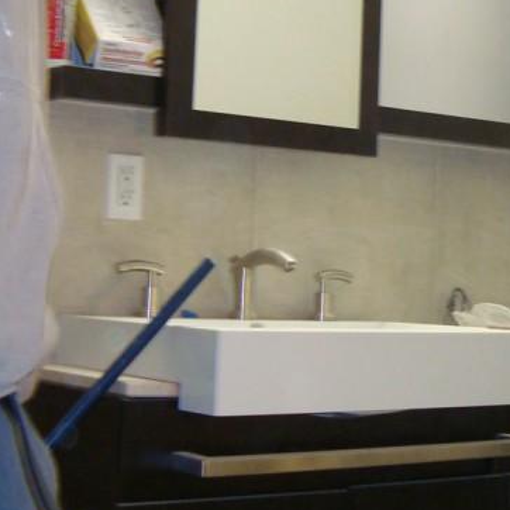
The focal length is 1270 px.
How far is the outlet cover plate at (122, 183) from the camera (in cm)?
208.6
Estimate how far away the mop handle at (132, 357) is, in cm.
108.5
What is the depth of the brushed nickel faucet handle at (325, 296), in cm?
228.3
